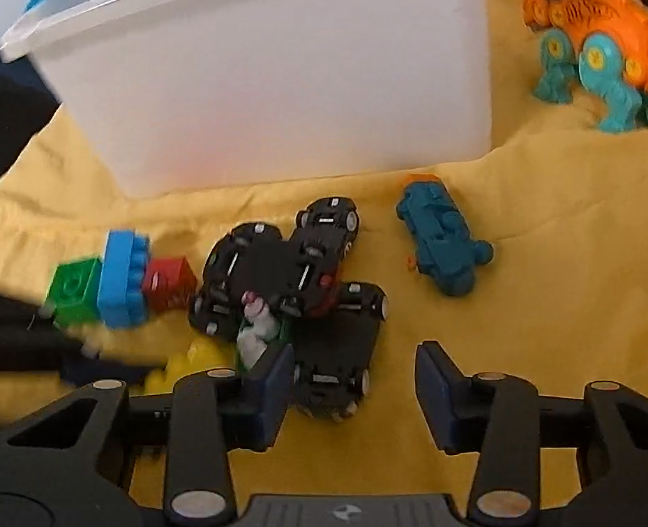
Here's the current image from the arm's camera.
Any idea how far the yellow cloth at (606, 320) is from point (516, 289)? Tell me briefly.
3.9 centimetres or so.
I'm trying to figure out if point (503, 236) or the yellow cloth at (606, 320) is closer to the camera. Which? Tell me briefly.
Going with the yellow cloth at (606, 320).
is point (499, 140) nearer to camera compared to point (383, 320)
No.
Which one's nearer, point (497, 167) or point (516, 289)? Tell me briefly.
The nearer one is point (516, 289).
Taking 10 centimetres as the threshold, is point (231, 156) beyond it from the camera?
Yes.
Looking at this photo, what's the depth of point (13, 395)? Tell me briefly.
The camera is 23.4 centimetres from point (13, 395).
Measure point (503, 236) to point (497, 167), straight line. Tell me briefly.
My estimate is 4.0 centimetres.
